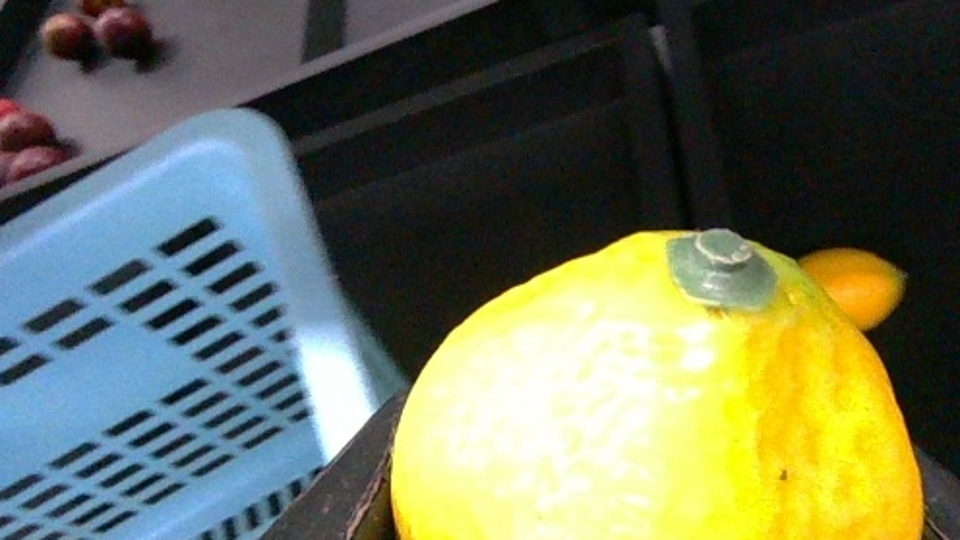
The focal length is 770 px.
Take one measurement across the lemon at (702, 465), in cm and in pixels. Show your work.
Real size ≈ 5.1 cm
Edges: (393, 465), (918, 465)
Size in pixels = 918 - 393 = 525 px
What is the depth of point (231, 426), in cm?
39.1
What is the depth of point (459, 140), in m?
0.76
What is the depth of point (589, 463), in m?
0.06
